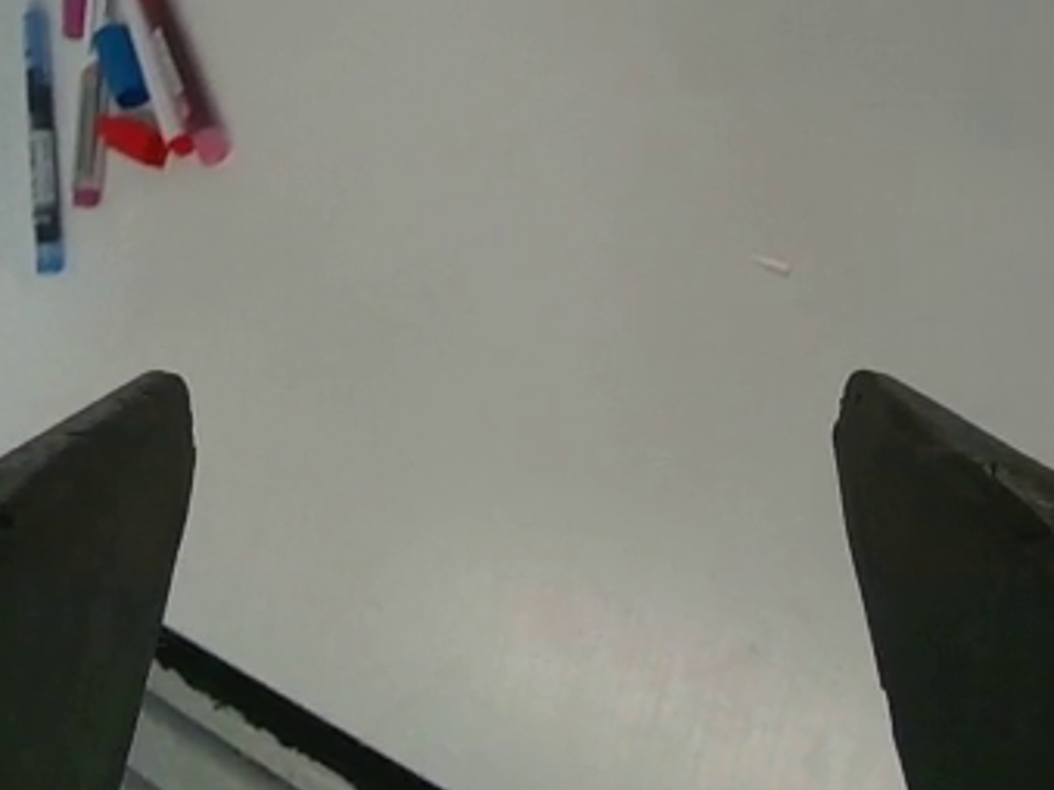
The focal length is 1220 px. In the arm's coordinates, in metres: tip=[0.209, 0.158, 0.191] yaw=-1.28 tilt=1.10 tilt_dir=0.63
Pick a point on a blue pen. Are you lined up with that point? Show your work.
Blue pen: at (51, 231)
Going straight down, the gripper lands at: (913, 381)
Offset right in the picture: about -0.335 m
Offset up in the picture: about 0.059 m
Picture right, in the arm's axes = (cos(yaw), sin(yaw)) = (cos(-1.28), sin(-1.28)) = (0.287, -0.958)
Picture up, in the arm's axes = (-sin(yaw), cos(yaw)) = (0.958, 0.287)
Move = offset right * picture right + offset up * picture up = -0.335 * (0.287, -0.958) + 0.059 * (0.958, 0.287) = (-0.040, 0.338) m
Target = tip + move = (0.209, 0.158) + (-0.040, 0.338) = (0.169, 0.496) m
Length of the move = sqrt((-0.040)^2 + 0.338^2) = 0.340 m
Lined up (within 0.02 m)? 0.340 >= 0.02, so no
